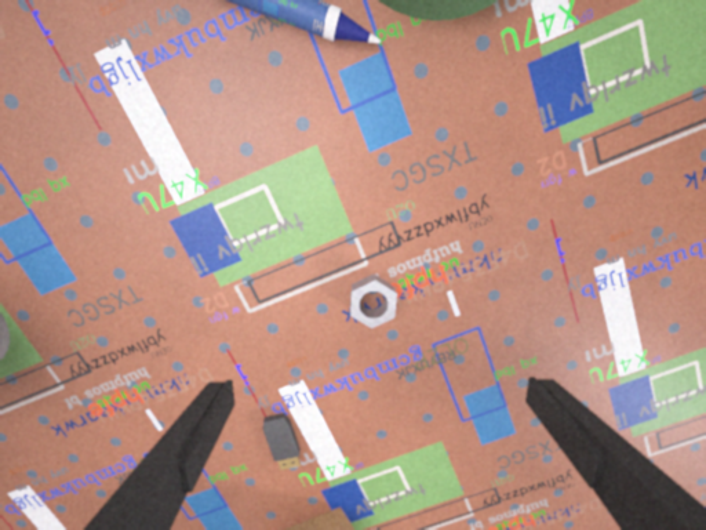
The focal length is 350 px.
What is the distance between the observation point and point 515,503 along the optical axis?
259mm

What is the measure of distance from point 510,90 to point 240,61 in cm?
14.2

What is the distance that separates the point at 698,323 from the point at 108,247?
0.367 metres

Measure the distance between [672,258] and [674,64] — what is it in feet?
0.356

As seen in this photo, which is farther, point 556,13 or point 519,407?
point 519,407

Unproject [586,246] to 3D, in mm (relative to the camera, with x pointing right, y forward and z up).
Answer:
(140, 208, 11)

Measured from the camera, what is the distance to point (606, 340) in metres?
0.225

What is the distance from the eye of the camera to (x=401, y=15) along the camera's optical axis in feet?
0.570

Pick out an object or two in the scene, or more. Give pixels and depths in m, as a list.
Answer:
- plug (281, 440): 0.231 m
- nut (378, 312): 0.208 m

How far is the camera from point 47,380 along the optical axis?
0.732ft

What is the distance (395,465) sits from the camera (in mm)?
247

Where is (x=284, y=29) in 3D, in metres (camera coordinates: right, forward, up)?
(-0.034, 0.174, 0.118)

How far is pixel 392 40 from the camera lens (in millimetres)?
177

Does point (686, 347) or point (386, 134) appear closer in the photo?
point (386, 134)

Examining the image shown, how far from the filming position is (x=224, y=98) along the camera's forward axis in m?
0.182

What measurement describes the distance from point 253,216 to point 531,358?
7.76 inches

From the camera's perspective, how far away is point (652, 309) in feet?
0.720

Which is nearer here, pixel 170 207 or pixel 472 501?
pixel 170 207
